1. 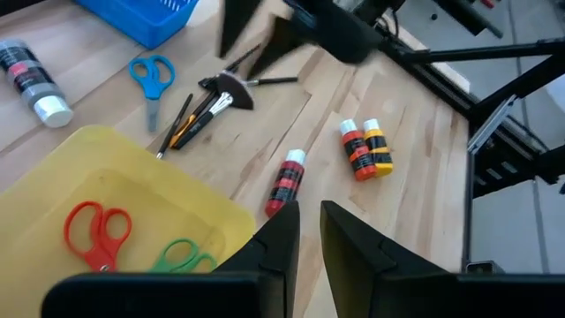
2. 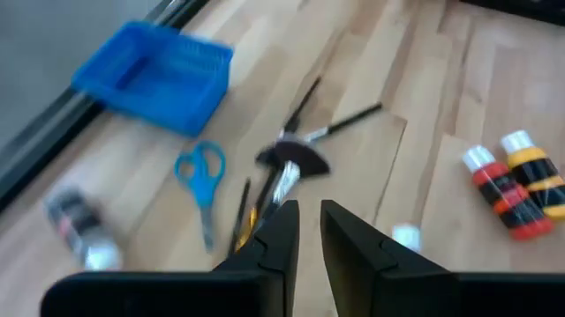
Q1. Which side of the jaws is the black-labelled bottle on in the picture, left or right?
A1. right

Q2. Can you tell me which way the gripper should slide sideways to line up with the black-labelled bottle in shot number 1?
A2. left

